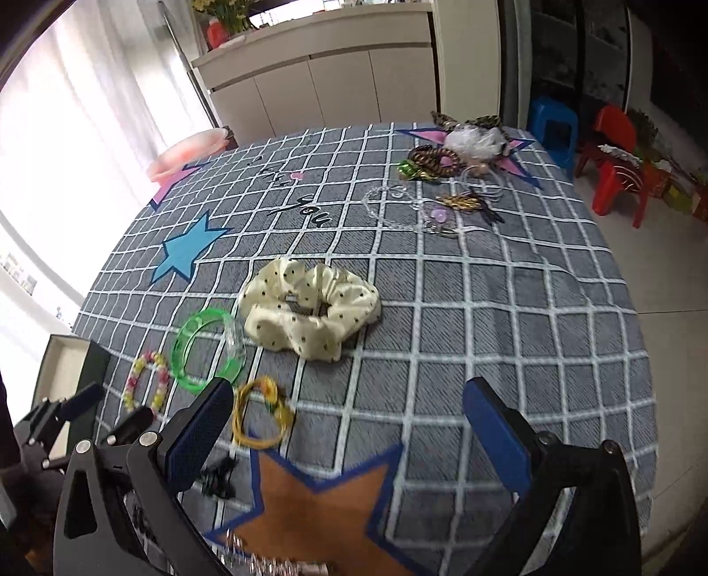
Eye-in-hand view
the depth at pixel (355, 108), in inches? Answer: 43.0 inches
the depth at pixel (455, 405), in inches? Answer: 6.2 inches
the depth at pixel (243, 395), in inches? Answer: 7.3 inches
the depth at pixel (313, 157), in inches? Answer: 14.3 inches
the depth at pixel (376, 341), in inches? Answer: 7.6 inches
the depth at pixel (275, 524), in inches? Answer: 5.1 inches
